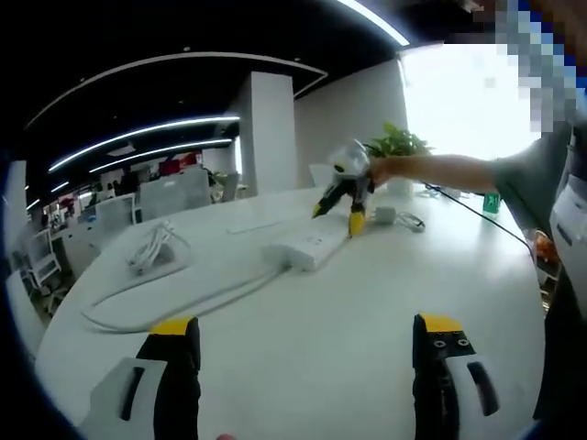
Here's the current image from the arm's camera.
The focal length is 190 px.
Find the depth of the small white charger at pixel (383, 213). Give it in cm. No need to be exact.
42 cm.

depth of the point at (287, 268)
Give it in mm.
246 mm.

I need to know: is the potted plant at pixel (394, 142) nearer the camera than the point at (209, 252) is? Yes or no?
No.

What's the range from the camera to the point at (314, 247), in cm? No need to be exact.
26 cm.

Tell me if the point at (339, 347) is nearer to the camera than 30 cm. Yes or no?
Yes.

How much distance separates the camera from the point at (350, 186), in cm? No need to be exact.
43 cm.

